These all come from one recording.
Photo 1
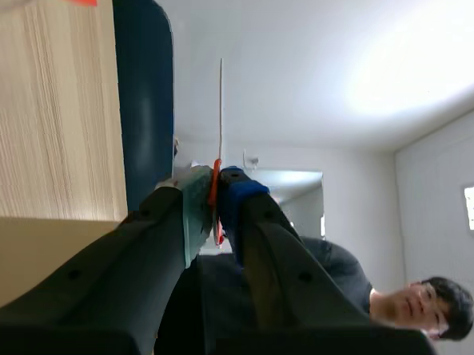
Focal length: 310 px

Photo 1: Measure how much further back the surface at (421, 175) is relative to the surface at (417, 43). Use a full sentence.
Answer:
The surface at (421, 175) sits deeper in the scene than the surface at (417, 43), by 1057 millimetres.
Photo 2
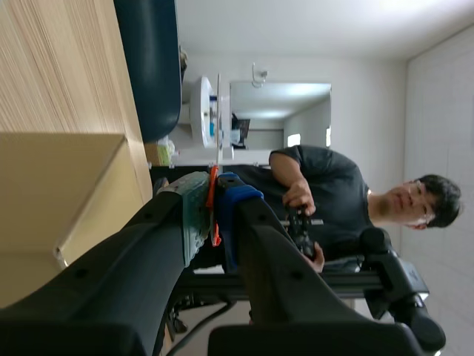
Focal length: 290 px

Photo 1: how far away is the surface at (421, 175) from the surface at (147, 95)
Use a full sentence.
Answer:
distance from the surface at (147, 95) to the surface at (421, 175) is roughly 2451 millimetres
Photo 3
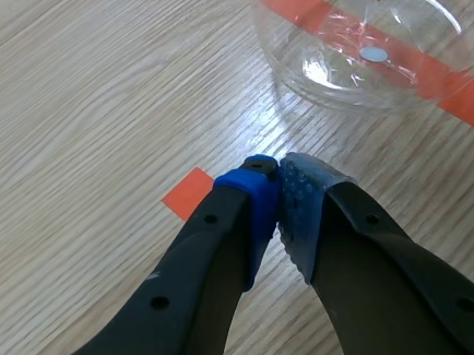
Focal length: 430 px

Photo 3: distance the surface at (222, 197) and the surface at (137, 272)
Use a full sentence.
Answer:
The actual distance between the surface at (222, 197) and the surface at (137, 272) is close to 71 millimetres.
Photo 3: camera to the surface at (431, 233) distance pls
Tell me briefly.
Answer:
The surface at (431, 233) is at a depth of 140 millimetres.
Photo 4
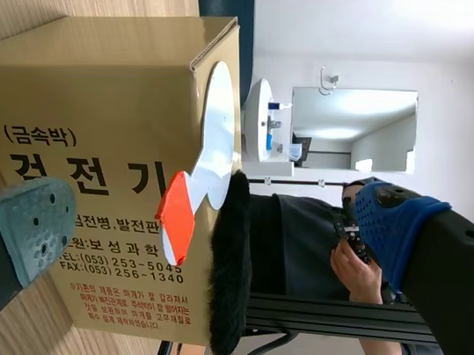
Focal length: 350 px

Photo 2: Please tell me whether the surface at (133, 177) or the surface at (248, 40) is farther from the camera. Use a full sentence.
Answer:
Between the surface at (133, 177) and the surface at (248, 40), the one lying at greater depth is the surface at (248, 40).
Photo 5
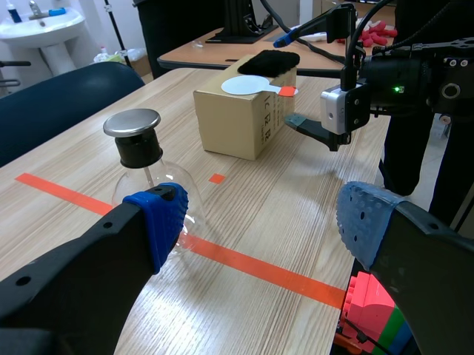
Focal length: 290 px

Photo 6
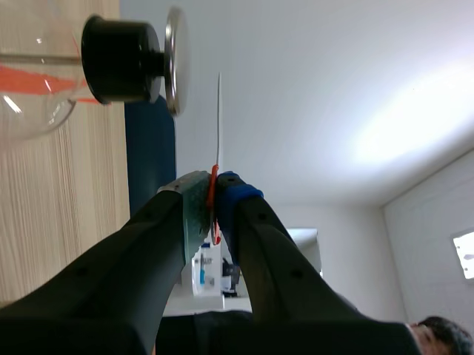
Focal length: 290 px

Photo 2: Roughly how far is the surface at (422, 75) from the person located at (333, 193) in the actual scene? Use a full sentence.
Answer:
Going straight from the surface at (422, 75) to the person located at (333, 193) covers 1898 millimetres.
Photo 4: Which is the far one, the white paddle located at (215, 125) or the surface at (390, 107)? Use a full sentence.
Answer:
Of the white paddle located at (215, 125) and the surface at (390, 107), the one sitting further away is the surface at (390, 107).
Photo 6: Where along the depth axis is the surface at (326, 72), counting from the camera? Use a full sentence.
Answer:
Judging by eye, the surface at (326, 72) is 1225 millimetres from the camera.
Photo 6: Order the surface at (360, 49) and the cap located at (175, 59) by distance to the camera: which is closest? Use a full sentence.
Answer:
Of the cap located at (175, 59) and the surface at (360, 49), the one nearer the lens is the cap located at (175, 59).
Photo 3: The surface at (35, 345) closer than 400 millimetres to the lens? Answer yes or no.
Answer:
Yes
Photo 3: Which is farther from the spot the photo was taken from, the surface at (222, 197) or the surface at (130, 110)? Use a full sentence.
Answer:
Checking the surface at (222, 197) against the surface at (130, 110), the farther from the camera turns out to be the surface at (130, 110).
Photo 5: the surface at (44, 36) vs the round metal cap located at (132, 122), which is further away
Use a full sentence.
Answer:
Of the surface at (44, 36) and the round metal cap located at (132, 122), the more remote from the camera is the surface at (44, 36).
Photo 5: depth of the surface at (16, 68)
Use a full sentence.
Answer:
Seen from the camera, the surface at (16, 68) lies at a depth of 2028 millimetres.
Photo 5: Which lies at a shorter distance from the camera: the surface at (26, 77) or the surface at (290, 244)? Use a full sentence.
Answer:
Between the surface at (26, 77) and the surface at (290, 244), the one more in the foreground is the surface at (290, 244).
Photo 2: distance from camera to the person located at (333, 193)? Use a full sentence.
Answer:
The person located at (333, 193) is at a depth of 1102 millimetres.
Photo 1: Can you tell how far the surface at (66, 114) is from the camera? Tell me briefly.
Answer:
The scene depth at the surface at (66, 114) is 338 millimetres.
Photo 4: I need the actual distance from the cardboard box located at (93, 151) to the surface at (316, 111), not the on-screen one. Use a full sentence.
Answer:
The segment joining the cardboard box located at (93, 151) and the surface at (316, 111) has a length of 2741 millimetres.
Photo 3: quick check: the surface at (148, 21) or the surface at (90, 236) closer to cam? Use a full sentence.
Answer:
Out of the surface at (148, 21) and the surface at (90, 236), closest to the camera is the surface at (90, 236).
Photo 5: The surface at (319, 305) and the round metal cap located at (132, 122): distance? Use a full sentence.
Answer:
The segment joining the surface at (319, 305) and the round metal cap located at (132, 122) has a length of 235 millimetres.
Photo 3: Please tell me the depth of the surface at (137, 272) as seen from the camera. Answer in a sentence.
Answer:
The distance from the camera to the surface at (137, 272) comes out to 157 millimetres.
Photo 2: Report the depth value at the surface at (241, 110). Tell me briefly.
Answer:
The surface at (241, 110) is at a depth of 2981 millimetres.
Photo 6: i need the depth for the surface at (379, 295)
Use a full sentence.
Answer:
Seen from the camera, the surface at (379, 295) lies at a depth of 2479 millimetres.
